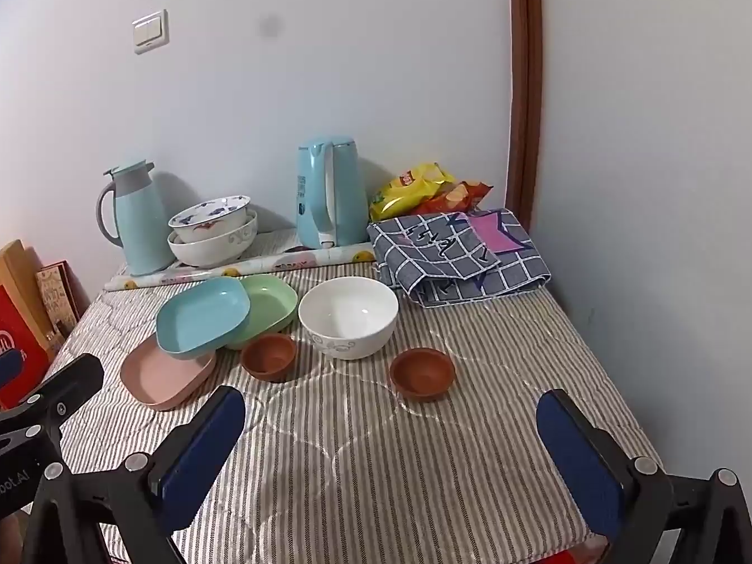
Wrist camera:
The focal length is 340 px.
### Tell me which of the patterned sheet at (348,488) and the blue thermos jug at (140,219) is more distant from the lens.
the blue thermos jug

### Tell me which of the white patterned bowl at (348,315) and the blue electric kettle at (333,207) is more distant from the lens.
the blue electric kettle

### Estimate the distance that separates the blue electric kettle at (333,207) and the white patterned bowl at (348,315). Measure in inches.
9.0 in

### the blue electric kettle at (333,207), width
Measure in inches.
4.9 in

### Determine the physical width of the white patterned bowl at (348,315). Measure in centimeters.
11.8 cm

